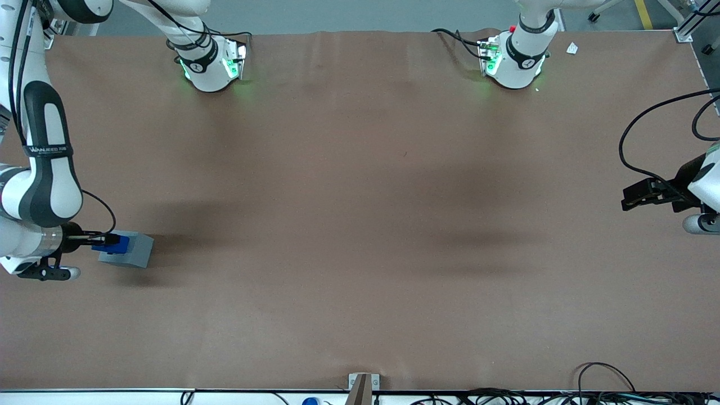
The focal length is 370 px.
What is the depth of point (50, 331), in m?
1.020
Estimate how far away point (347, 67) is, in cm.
131.0
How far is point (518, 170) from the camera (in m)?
1.164
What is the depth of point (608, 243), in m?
1.079
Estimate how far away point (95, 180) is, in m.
1.184
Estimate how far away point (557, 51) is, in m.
1.328
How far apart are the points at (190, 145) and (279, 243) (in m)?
0.464
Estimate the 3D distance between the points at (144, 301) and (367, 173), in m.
0.741
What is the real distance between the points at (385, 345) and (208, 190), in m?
0.710
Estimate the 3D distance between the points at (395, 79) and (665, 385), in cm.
115.7
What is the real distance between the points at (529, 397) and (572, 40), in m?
1.211
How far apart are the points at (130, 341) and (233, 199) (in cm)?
47.3
